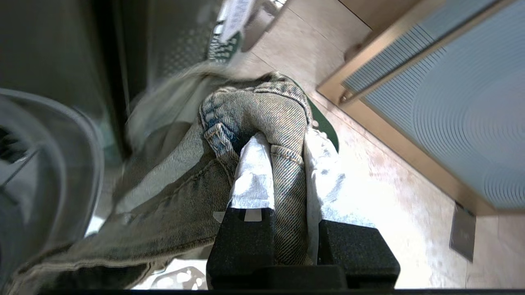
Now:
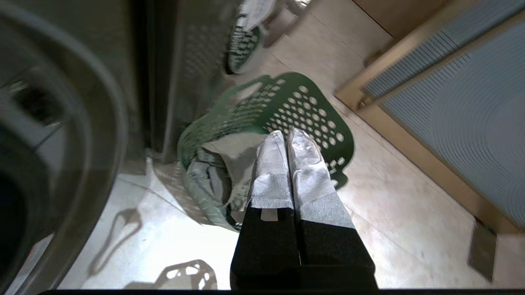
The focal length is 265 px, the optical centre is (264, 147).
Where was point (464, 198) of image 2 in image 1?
[445, 185]
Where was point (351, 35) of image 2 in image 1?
[330, 29]
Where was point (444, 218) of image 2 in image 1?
[427, 205]
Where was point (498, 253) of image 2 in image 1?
[477, 235]
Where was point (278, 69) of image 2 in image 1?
[259, 67]
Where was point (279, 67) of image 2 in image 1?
[260, 65]
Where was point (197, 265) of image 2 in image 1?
[188, 272]
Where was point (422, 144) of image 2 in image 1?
[403, 135]
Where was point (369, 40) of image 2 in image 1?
[348, 33]
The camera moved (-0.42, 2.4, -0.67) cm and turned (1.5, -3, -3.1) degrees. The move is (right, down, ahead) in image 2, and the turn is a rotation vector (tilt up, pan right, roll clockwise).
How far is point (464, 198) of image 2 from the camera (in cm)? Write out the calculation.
Same point in image 1: (445, 185)
Lens distortion: small
With the camera's turn undone = (445, 185) rotated by (-1.5, 3, 3.1) degrees = (464, 204)
Parallax in y = 204 - 198 = 6 px, too small to triangulate
Depth: about 116.9 cm
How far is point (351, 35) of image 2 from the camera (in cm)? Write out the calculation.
Same point in image 1: (330, 29)
Lens distortion: small
With the camera's turn undone = (330, 29) rotated by (-1.5, 3, 3.1) degrees = (350, 40)
Parallax in y = 40 - 35 = 5 px, too small to triangulate
Depth: about 127.5 cm
